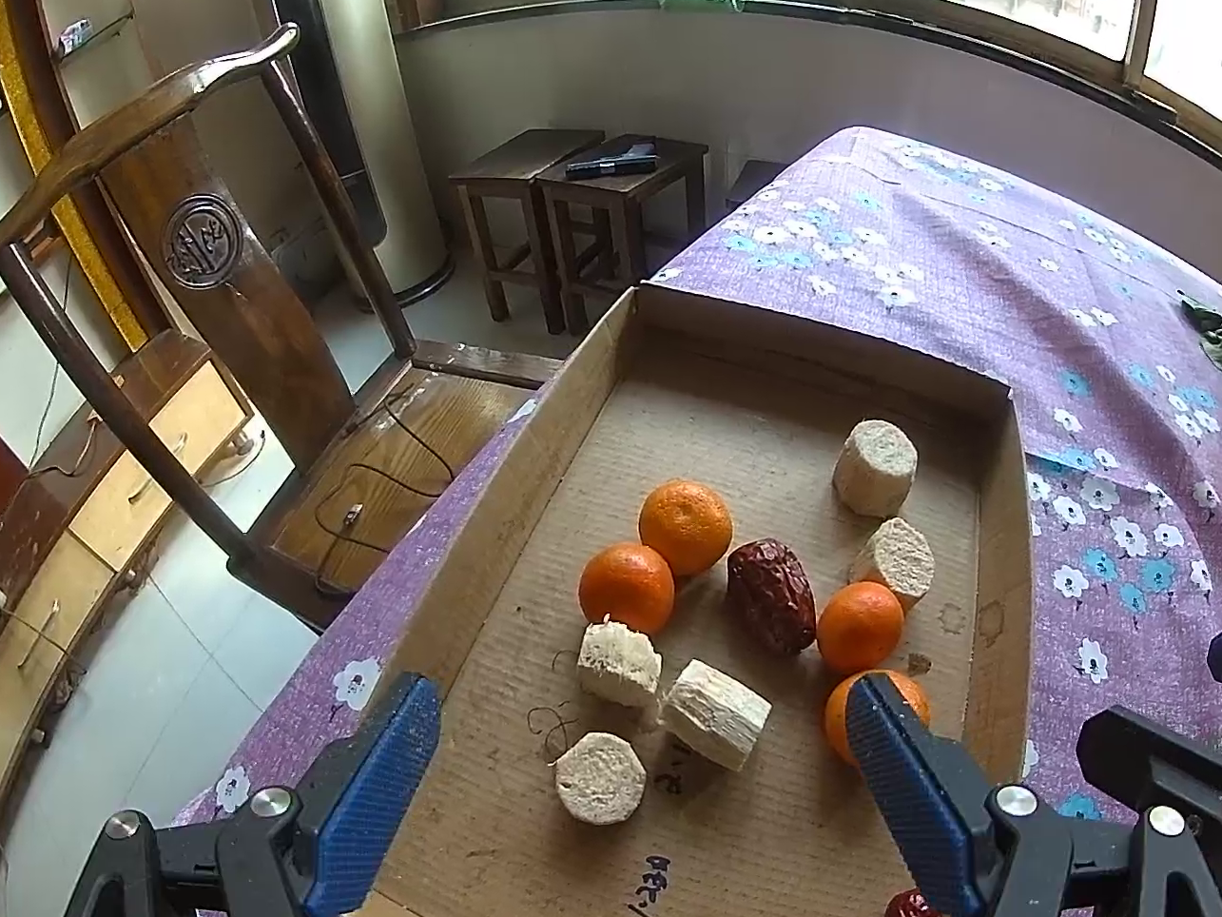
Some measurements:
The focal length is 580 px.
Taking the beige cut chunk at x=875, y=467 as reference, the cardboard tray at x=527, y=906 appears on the left side in the photo.
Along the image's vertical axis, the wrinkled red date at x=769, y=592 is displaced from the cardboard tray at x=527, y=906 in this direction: up.
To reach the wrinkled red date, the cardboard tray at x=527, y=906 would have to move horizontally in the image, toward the right.
